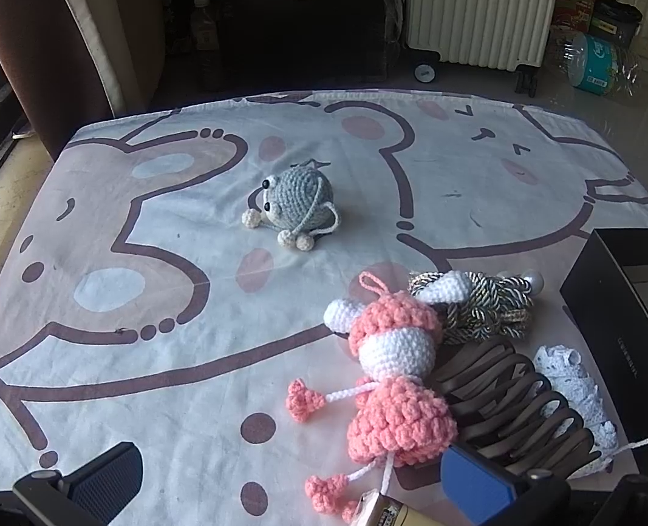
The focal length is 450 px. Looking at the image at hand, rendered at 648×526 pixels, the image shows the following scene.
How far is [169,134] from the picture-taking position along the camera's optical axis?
1.582 feet

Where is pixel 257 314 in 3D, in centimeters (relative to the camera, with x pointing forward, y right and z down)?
(31.1, -4.6, 3.6)

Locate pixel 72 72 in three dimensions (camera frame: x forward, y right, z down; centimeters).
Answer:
(46.4, -29.9, -25.1)

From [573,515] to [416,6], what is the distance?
1.032m

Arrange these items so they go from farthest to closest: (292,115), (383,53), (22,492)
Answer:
(383,53) > (292,115) > (22,492)

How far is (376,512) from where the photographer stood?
0.596ft

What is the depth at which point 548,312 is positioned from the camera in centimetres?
31.8

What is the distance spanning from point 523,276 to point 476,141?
0.776 ft

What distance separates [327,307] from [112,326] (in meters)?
0.158

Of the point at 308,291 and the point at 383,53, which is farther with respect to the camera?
the point at 383,53

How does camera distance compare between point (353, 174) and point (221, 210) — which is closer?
point (221, 210)

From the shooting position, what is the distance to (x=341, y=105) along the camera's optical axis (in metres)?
0.514

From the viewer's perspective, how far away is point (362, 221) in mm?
378

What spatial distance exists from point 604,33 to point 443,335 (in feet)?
4.706

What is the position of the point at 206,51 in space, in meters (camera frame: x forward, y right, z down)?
(0.845, -0.229, -0.447)

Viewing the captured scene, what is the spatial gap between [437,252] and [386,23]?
71.7cm

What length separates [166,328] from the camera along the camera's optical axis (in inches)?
11.92

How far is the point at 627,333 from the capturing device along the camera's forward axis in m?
0.254

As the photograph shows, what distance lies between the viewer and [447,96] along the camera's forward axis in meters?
0.538

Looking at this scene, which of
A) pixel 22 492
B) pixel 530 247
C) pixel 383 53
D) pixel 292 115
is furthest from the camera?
pixel 383 53

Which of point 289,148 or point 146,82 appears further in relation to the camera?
point 146,82

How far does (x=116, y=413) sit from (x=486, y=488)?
0.789ft

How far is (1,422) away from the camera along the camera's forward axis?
0.251 metres
